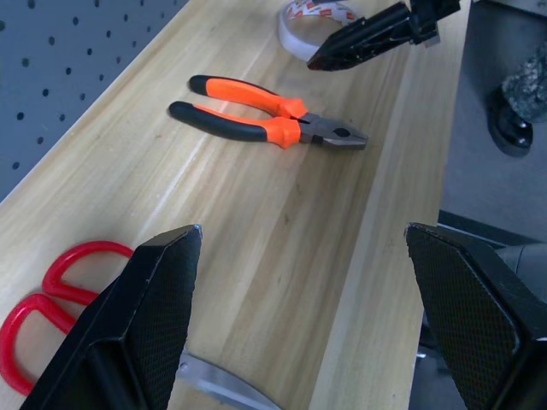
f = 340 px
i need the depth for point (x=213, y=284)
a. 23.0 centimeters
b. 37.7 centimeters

a.

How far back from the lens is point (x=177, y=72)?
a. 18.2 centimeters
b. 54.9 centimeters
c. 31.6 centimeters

c.

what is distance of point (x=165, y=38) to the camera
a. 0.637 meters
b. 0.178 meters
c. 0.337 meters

c.

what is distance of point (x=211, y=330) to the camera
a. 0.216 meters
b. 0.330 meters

a.

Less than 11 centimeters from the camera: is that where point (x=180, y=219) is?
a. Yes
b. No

b.

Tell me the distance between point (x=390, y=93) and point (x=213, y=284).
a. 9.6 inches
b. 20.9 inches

a.

